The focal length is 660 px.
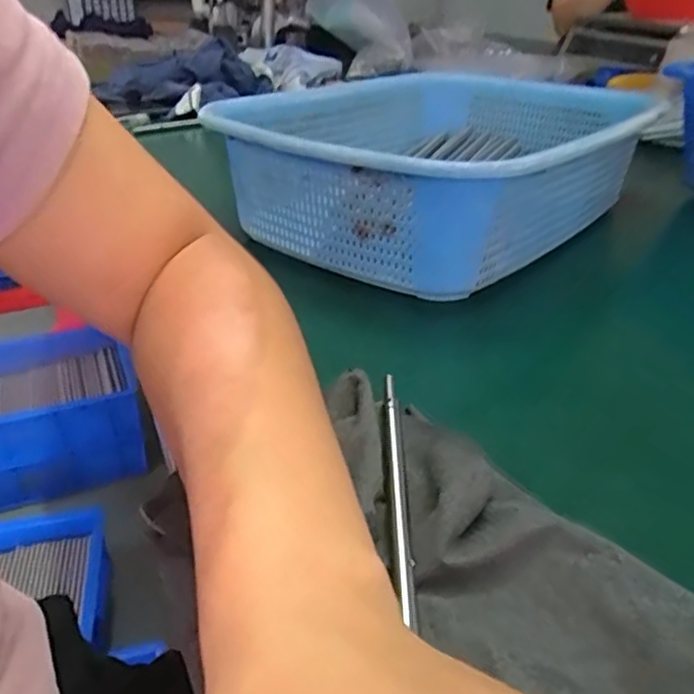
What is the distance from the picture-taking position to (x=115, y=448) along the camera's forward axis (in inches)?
48.20

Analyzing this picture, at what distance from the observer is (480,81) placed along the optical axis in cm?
61.0

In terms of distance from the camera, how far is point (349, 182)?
36.7 cm

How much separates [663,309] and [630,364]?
0.085 metres

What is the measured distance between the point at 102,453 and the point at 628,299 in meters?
0.947

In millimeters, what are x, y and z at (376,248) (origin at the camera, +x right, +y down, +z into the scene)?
(18, -58, 389)

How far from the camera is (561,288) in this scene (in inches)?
31.63

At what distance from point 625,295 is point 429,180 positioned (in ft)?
1.524

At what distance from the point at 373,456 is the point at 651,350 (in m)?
0.557

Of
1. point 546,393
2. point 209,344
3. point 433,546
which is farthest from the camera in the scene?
point 546,393

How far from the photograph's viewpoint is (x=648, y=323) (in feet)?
2.296

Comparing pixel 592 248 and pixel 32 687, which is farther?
pixel 592 248

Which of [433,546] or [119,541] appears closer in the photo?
[433,546]

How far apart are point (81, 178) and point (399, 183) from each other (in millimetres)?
160

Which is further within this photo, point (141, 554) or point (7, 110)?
point (141, 554)

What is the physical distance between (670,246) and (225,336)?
0.545 meters

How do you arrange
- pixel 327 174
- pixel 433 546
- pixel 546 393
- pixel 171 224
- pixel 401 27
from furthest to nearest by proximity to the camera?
pixel 401 27 > pixel 546 393 > pixel 327 174 > pixel 171 224 > pixel 433 546

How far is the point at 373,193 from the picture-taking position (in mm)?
364

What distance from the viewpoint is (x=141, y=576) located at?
3.433ft

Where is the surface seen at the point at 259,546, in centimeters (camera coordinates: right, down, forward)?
(-2.2, 5.0, 16.5)

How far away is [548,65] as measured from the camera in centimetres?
89.9

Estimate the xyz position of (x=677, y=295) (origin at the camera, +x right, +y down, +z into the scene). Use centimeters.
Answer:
(32.8, -5.1, 65.5)

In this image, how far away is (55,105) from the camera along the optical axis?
9.05 inches
